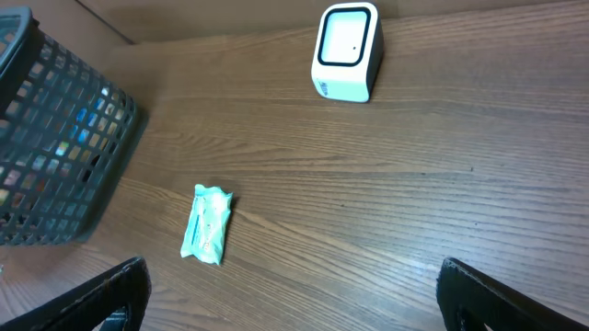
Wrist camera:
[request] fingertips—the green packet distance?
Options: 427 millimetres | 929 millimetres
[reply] 427 millimetres
